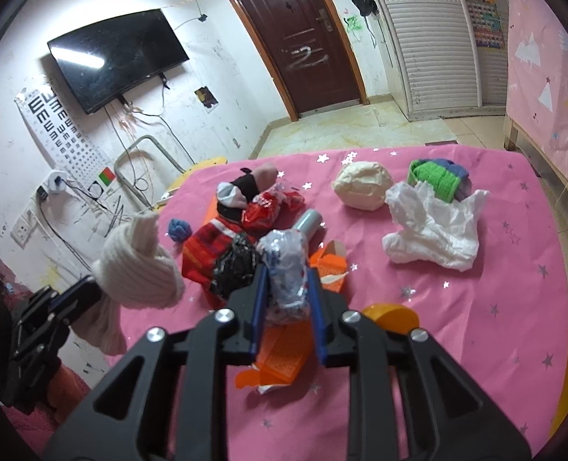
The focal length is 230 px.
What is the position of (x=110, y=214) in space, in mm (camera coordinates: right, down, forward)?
(-824, -65, 835)

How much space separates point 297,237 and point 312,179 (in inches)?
6.05

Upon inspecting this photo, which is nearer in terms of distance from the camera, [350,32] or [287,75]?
[350,32]

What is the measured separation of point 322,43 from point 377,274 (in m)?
2.428

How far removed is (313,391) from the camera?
0.120 meters

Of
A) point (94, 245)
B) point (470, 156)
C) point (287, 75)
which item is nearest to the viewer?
point (470, 156)

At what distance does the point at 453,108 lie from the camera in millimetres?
1289

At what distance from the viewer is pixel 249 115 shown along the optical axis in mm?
2129

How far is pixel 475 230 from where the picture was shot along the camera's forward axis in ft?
0.391

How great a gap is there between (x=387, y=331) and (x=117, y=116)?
135.2 cm

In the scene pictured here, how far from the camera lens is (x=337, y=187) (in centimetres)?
20.2

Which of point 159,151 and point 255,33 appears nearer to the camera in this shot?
point 159,151

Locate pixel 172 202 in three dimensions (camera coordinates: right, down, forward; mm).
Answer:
(-218, -53, 400)

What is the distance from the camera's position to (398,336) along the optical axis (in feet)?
0.236

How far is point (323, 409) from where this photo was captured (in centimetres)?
10.8

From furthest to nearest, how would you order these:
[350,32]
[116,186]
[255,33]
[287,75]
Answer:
[287,75] > [255,33] > [350,32] > [116,186]

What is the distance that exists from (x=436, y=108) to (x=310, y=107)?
54.86 inches

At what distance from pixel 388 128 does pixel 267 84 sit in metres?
1.392

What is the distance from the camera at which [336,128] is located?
1.912 metres

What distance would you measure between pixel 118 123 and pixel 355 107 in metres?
2.184

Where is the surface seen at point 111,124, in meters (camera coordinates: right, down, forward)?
(-0.890, -0.530, 0.809)

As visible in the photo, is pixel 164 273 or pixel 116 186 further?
pixel 116 186

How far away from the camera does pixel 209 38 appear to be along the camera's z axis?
1505mm
